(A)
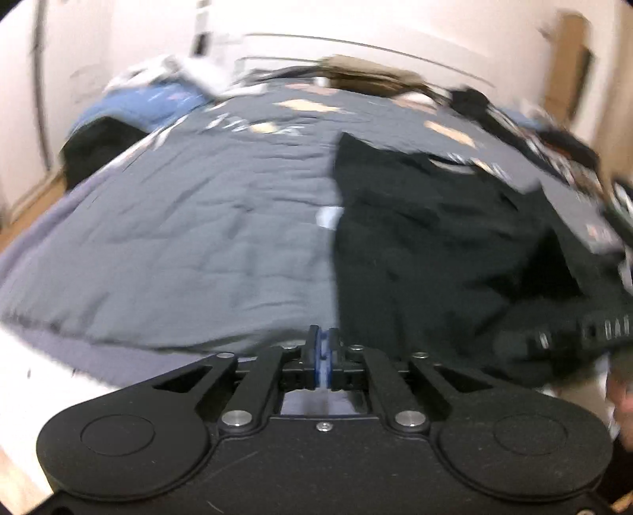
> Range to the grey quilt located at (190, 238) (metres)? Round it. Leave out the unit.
0.26
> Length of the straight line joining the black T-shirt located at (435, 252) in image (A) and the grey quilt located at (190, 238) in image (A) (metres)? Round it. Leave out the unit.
0.23
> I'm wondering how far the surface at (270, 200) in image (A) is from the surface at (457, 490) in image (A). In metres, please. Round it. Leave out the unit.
0.33
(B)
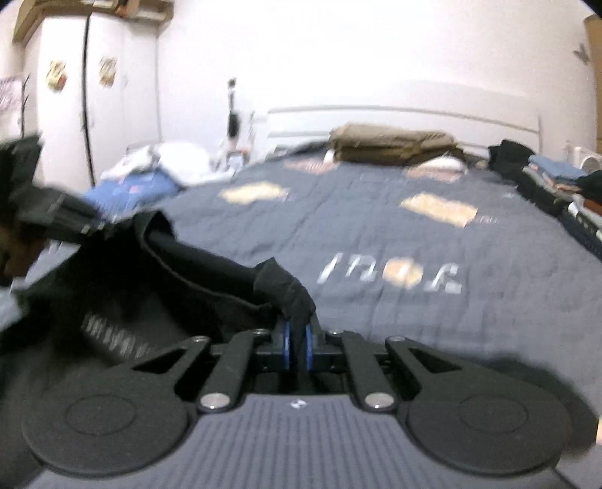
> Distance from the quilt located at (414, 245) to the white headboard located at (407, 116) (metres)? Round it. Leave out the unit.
1.24
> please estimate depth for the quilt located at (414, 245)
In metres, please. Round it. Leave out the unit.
0.45
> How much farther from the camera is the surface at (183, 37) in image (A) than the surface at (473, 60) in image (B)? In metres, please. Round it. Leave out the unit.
0.28
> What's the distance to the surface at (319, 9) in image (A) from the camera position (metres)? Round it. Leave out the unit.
1.30
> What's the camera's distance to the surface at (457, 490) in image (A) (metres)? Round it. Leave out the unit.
0.04
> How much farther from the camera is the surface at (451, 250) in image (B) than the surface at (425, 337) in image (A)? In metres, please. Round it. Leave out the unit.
0.22
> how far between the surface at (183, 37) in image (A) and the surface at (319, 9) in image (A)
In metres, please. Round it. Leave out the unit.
0.89
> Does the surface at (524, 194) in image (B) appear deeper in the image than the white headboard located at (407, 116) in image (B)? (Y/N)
N
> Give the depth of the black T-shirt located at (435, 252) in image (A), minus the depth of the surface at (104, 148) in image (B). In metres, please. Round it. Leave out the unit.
-1.30
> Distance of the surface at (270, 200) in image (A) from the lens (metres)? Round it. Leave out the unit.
0.33
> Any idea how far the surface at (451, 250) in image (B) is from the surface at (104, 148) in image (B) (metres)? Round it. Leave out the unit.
2.15
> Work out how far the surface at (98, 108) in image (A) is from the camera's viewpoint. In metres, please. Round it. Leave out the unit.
0.58
